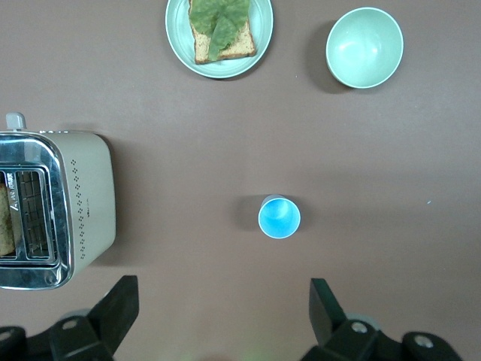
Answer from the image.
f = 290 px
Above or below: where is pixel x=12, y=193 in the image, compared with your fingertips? above
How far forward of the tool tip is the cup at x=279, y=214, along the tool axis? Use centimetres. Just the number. 43.5
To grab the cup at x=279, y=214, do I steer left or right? right
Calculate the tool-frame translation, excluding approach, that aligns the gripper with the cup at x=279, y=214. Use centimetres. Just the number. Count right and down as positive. [8.6, 4.0]
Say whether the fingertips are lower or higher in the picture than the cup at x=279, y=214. lower
